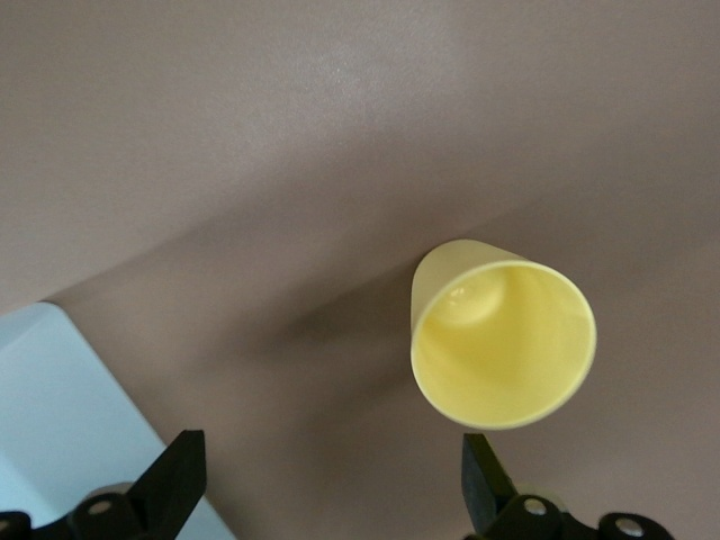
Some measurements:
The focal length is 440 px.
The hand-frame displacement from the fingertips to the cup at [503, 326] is 9 cm right, 3 cm up and 9 cm forward.
